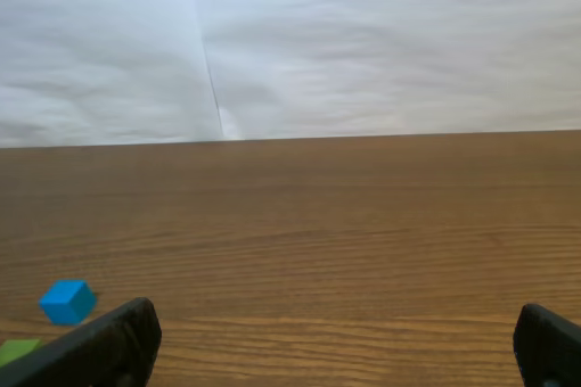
- Moving the green cube at x=13, y=348 which way, right or left, would make it more off-centre in the picture?
- left
- Should a stitched panorama frame go on the right or left edge to reveal more space on the side of the gripper opposite the blue block at x=68, y=299?
- right
